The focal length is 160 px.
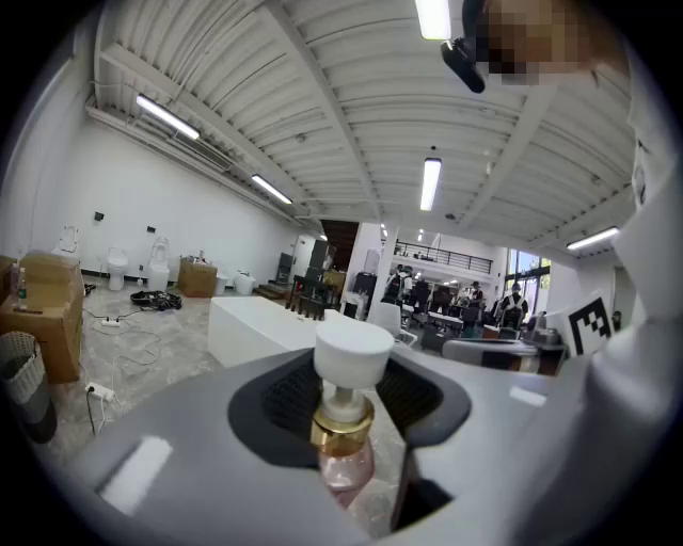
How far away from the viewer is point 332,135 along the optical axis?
1.751m

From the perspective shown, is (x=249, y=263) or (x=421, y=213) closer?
(x=421, y=213)

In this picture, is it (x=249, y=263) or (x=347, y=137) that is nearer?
(x=347, y=137)

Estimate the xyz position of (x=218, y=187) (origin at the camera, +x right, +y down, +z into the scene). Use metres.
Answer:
(-2.925, -1.966, 2.881)

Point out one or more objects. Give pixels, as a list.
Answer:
- pump bottle (346, 466)

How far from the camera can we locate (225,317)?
1.188 m

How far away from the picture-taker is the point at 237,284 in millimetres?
3719

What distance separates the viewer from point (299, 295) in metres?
4.010

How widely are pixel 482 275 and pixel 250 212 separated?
9487mm

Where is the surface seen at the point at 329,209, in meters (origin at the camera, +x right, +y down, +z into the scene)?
(-0.431, -1.732, 4.257)

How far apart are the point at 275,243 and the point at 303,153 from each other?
132.50 inches

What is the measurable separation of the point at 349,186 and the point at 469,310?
14.319 feet

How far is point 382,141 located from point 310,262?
3569 millimetres

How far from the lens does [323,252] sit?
4515mm

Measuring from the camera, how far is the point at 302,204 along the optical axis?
348.6 cm

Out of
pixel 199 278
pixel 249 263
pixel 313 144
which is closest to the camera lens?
pixel 313 144

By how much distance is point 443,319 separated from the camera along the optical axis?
2883 mm

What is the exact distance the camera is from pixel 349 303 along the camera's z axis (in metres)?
3.335
